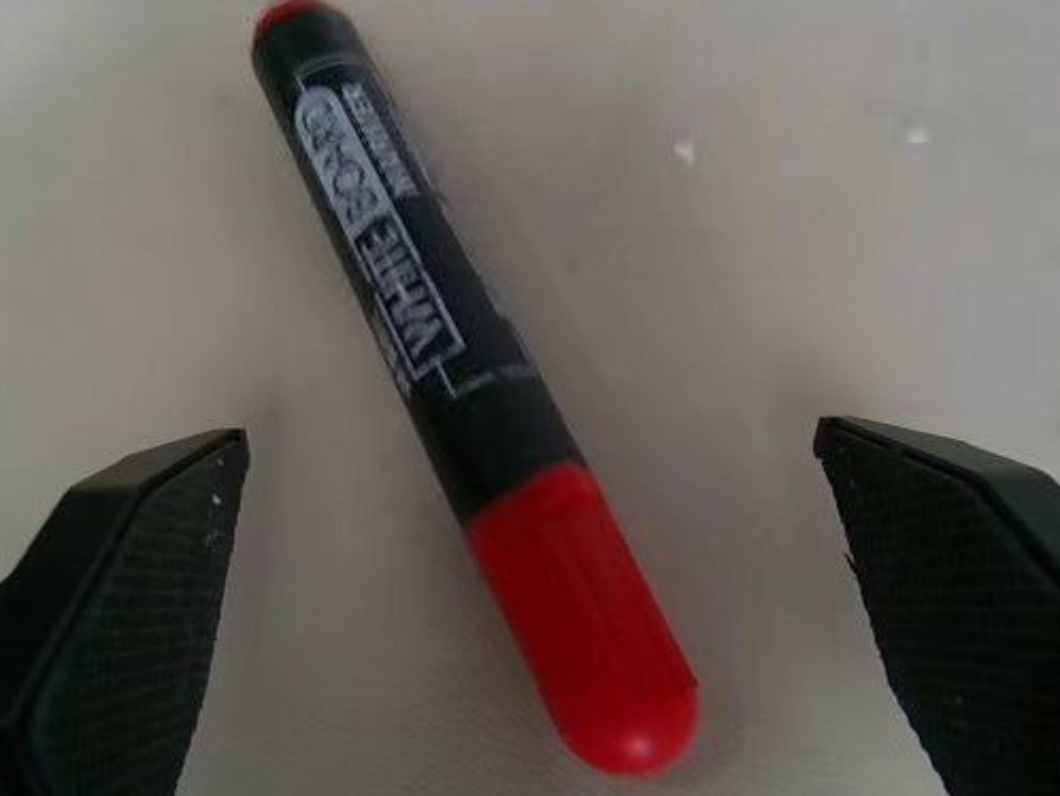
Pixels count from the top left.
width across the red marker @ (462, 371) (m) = 0.019
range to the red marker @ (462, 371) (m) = 0.114
